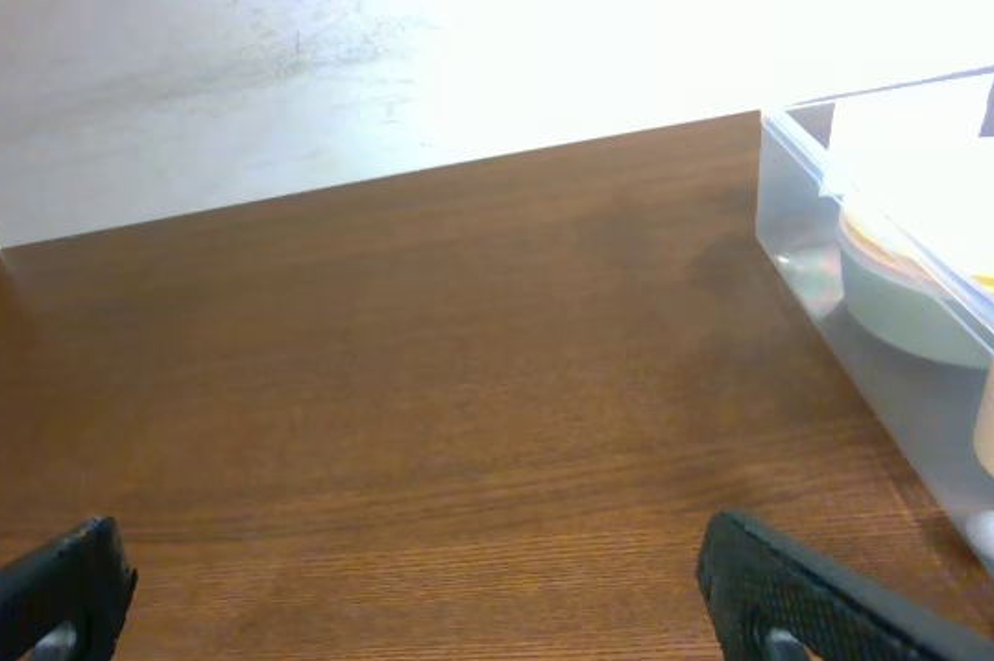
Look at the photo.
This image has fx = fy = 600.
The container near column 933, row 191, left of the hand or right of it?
right
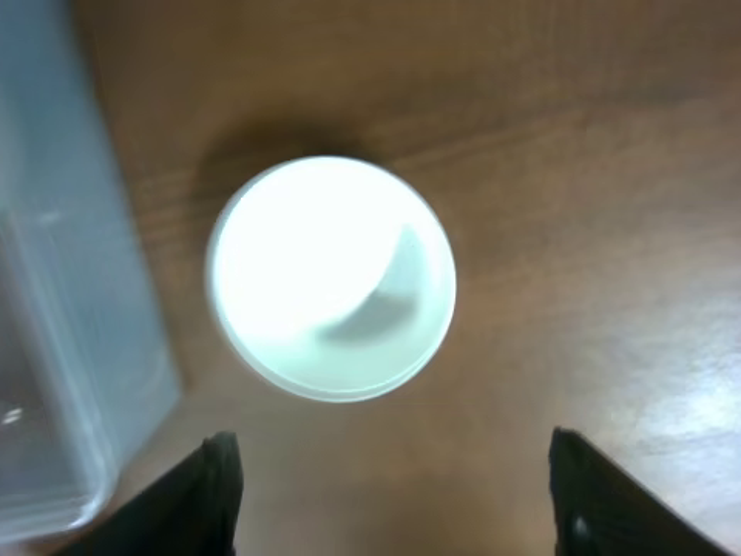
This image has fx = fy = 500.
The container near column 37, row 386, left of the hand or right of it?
left
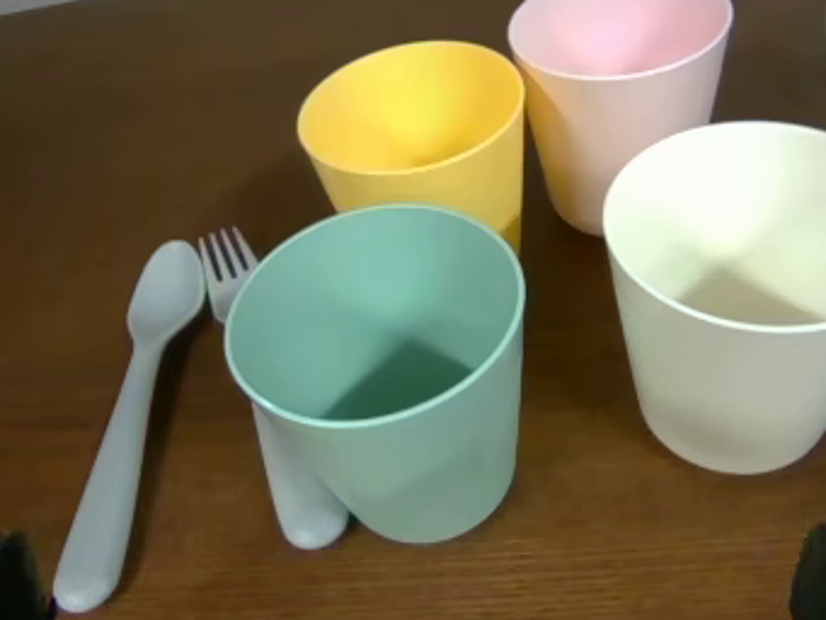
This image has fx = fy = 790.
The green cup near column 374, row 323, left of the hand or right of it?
left
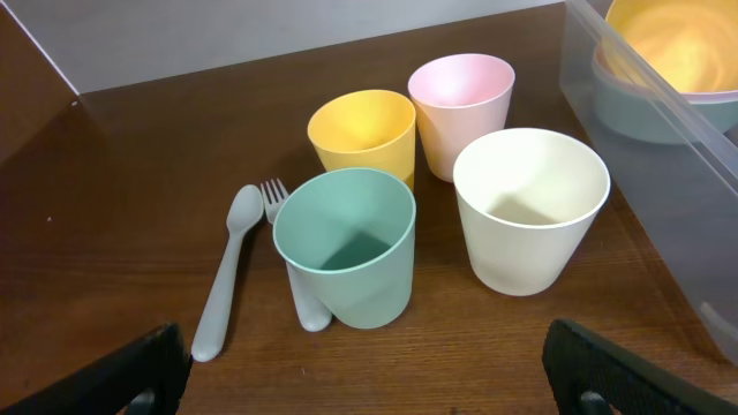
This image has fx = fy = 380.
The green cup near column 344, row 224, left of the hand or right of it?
left
